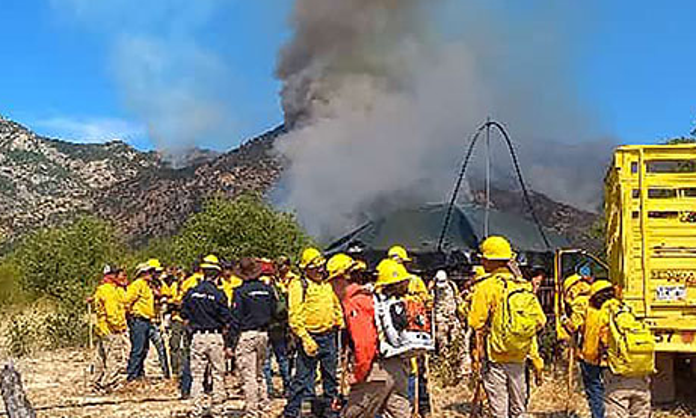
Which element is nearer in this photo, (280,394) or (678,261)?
(678,261)

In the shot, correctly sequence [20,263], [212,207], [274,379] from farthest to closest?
[20,263]
[212,207]
[274,379]

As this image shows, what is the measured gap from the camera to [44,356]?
62.3 feet

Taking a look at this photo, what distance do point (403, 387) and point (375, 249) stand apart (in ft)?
33.1

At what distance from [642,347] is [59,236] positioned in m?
23.8

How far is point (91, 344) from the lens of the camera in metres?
16.7

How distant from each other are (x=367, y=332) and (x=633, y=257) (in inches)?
182

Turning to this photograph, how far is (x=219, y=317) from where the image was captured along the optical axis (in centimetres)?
1170

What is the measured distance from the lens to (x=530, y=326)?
27.4ft

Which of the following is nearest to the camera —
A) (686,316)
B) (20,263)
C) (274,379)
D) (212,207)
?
(686,316)

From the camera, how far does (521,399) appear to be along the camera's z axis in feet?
27.8

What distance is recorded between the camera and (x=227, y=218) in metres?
24.3

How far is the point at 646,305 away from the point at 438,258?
21.6 feet

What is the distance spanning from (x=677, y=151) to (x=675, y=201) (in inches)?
22.3

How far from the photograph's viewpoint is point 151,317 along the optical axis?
46.1 feet

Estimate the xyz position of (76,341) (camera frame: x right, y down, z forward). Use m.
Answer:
(-5.83, 2.85, 20.58)

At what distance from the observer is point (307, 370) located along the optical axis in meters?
11.1

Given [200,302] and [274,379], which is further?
[274,379]

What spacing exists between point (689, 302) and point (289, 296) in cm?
454

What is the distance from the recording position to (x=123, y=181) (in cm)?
6874

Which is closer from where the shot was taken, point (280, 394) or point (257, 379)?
point (257, 379)

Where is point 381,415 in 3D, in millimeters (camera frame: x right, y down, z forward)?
(259, 1627, 7663)

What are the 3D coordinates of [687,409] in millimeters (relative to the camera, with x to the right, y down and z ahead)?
(3973, 2346, 11528)
